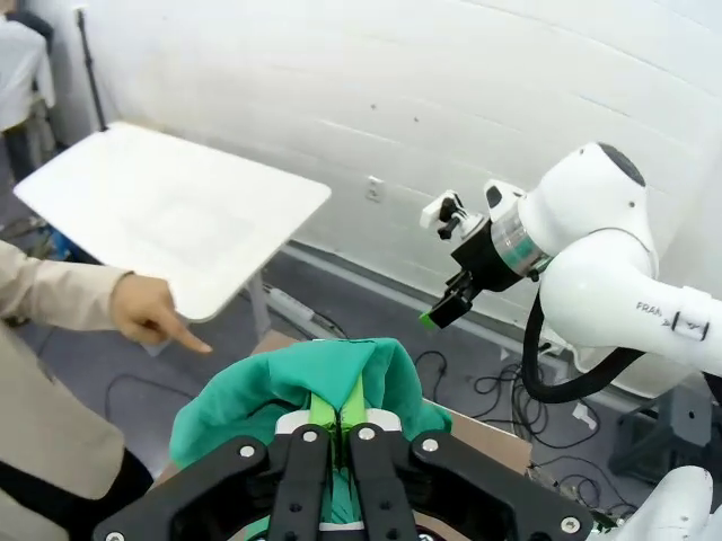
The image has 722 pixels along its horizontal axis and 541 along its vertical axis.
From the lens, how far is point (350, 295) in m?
2.087

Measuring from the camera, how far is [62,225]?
1068 millimetres

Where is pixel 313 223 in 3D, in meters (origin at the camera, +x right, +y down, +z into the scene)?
(-0.247, -0.248, 2.106)

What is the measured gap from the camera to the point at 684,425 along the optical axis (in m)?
1.162

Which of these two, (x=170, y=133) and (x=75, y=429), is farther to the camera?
(x=170, y=133)

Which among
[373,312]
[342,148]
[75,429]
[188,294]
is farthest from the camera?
[373,312]

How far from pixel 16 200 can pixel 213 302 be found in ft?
10.108

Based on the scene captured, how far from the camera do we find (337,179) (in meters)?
1.834

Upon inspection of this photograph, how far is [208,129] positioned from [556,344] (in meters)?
2.076

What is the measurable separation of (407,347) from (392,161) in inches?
33.70

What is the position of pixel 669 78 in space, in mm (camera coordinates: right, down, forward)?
(945, -591, 889)

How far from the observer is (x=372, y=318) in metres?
2.001

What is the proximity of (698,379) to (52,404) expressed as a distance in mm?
2297

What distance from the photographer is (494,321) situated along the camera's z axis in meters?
1.915

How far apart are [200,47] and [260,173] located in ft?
3.219

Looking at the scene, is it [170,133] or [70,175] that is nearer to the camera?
[70,175]

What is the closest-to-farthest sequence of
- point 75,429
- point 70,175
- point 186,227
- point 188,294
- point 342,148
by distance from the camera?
point 75,429 < point 188,294 < point 186,227 < point 70,175 < point 342,148

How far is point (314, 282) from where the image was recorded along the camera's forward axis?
2137 millimetres

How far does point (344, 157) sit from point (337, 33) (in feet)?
1.793

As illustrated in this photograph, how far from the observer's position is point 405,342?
1916mm

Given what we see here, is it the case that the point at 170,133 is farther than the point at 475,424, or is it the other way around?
the point at 170,133

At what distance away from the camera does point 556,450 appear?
1541 millimetres

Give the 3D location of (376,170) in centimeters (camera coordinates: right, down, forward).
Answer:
(6.6, -42.6, 169.4)
